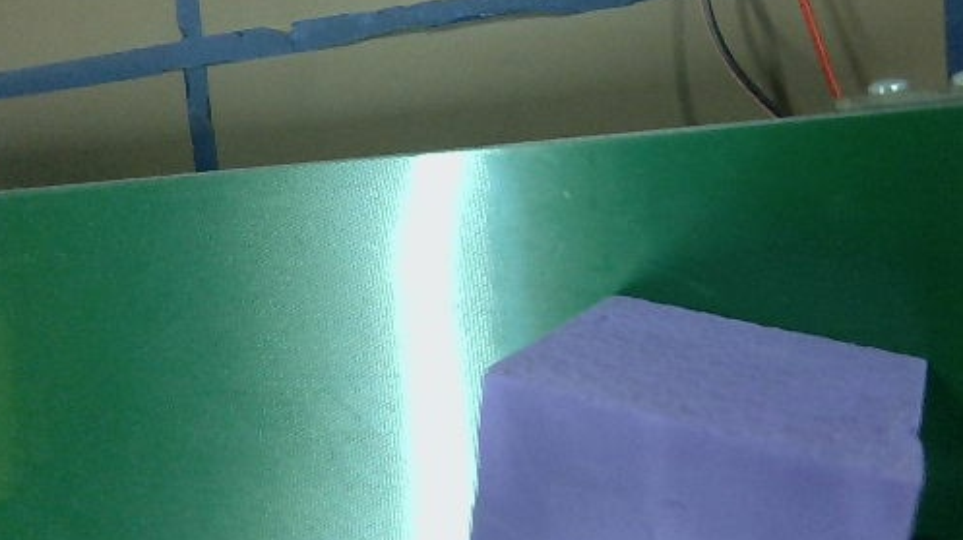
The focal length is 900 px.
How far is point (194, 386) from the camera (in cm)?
23.1
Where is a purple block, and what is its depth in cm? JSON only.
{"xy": [690, 531], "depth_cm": 12.5}
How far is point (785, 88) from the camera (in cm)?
23.4
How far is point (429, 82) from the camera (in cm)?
27.2
